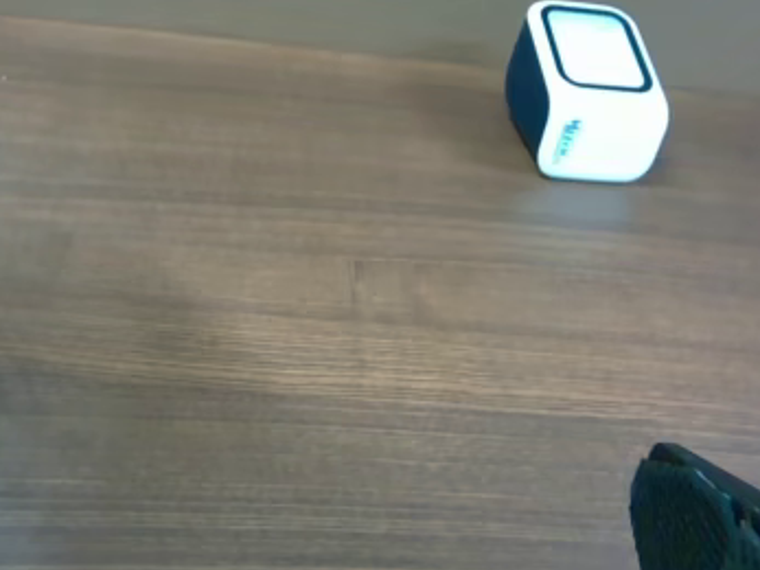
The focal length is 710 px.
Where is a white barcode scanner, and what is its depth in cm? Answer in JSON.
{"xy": [585, 99], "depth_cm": 48.1}
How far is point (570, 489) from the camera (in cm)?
31.5
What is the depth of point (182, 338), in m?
0.356
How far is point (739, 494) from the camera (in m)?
0.078
